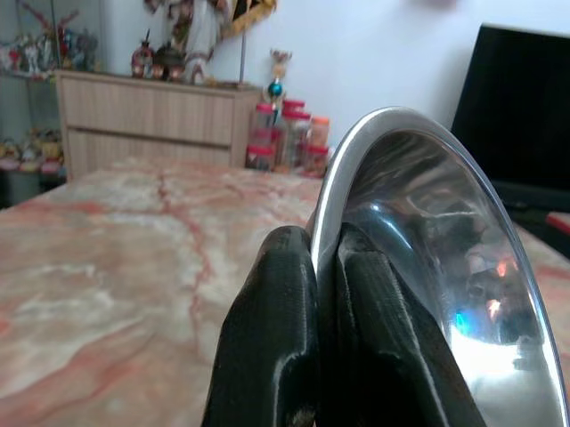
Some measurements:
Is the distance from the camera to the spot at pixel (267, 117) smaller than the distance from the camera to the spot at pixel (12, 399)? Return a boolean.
False

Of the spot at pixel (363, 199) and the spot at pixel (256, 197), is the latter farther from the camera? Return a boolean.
True

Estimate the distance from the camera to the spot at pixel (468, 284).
19.4 centimeters.

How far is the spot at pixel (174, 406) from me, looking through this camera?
24.9 centimeters.

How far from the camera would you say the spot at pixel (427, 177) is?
17.0 centimeters.

